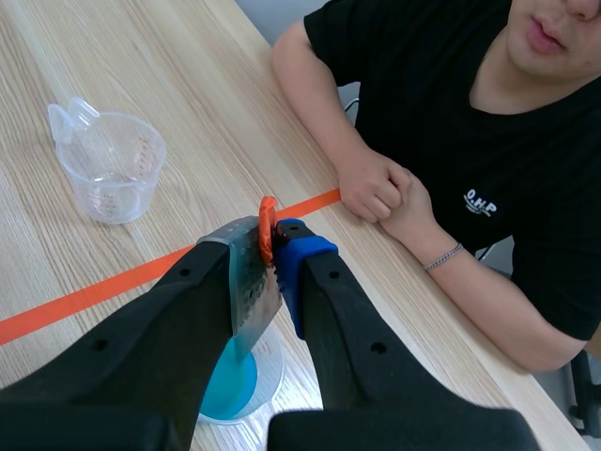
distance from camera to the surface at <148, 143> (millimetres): 385
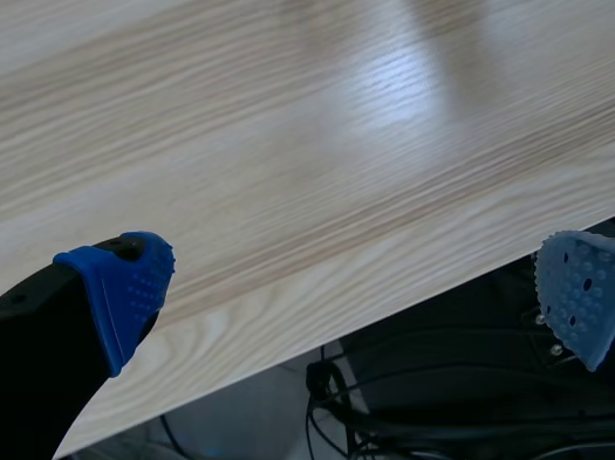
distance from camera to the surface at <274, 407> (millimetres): 818
